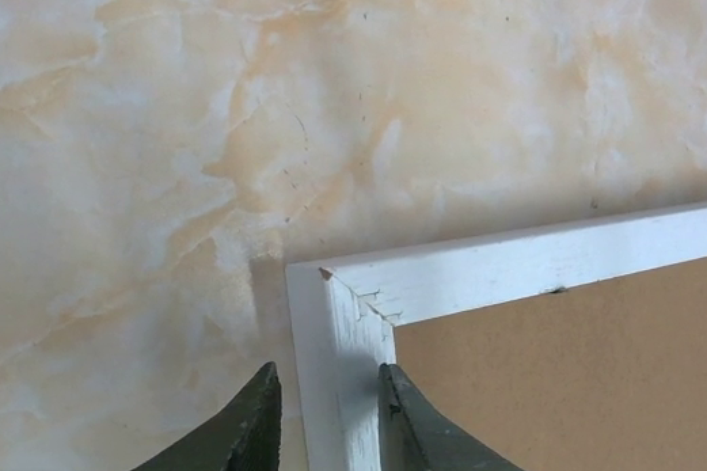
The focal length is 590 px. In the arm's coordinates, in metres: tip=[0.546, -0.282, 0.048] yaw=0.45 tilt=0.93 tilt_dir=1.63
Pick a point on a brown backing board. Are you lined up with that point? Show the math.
Brown backing board: at (690, 378)
Going straight down, the gripper lands at: (330, 380)
Error right in the picture ≈ 0.156 m
Error up in the picture ≈ -0.011 m
Picture right, in the arm's axes = (cos(yaw), sin(yaw)) = (cos(0.45), sin(0.45)) = (0.900, 0.435)
Picture up, in the arm's axes = (-sin(yaw), cos(yaw)) = (-0.435, 0.900)
Move = error right * picture right + error up * picture up = 0.156 * (0.900, 0.435) + (-0.011) * (-0.435, 0.900) = (0.145, 0.058) m
New position = tip + move = (0.546, -0.282) + (0.145, 0.058) = (0.691, -0.224) m
Length of the move = sqrt(0.145^2 + 0.058^2) = 0.156 m
Lined up (within 0.02 m)? 0.156 >= 0.02, so no
